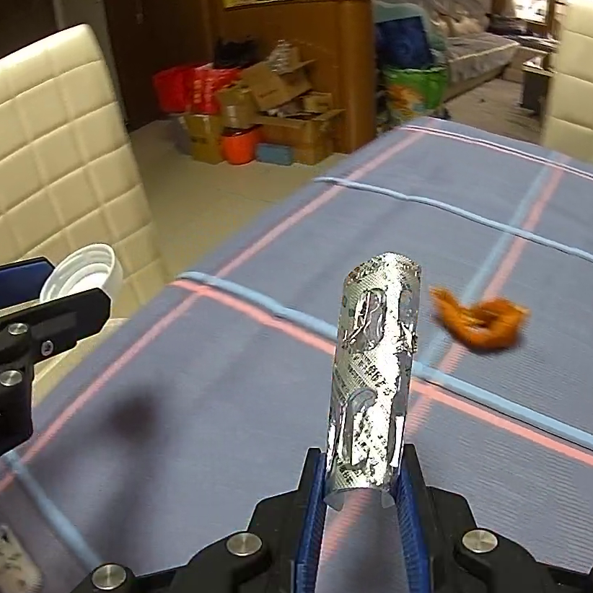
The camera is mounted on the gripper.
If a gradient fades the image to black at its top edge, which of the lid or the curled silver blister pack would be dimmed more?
the lid
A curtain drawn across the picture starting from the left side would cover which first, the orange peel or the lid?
the lid
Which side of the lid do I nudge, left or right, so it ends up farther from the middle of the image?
right
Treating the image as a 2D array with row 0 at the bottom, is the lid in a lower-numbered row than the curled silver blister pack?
no
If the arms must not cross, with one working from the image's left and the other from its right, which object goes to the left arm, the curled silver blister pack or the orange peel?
the curled silver blister pack
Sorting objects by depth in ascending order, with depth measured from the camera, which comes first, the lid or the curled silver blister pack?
the curled silver blister pack
